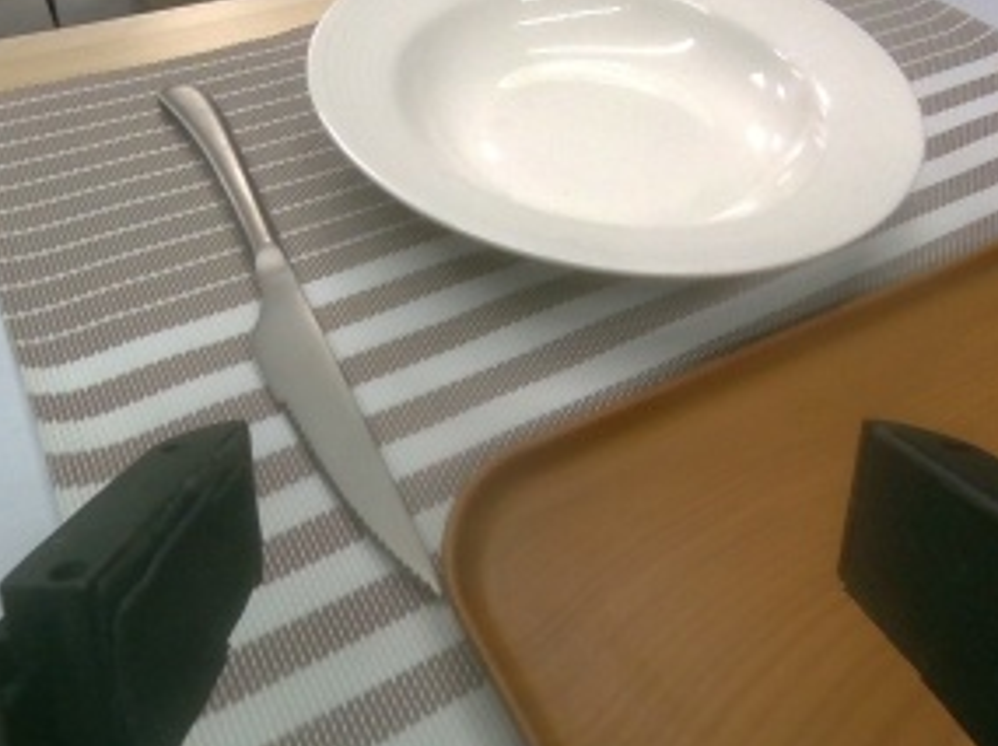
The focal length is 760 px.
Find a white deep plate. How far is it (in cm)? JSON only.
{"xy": [660, 134], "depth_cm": 28.9}
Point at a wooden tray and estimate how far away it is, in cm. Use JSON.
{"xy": [719, 705], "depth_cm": 16.8}
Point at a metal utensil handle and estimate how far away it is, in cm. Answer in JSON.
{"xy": [183, 99], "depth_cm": 28.5}
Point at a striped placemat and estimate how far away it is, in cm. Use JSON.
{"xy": [488, 344], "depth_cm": 22.9}
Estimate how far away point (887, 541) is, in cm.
8.9
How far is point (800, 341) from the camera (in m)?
0.226
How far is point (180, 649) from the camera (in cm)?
7.6
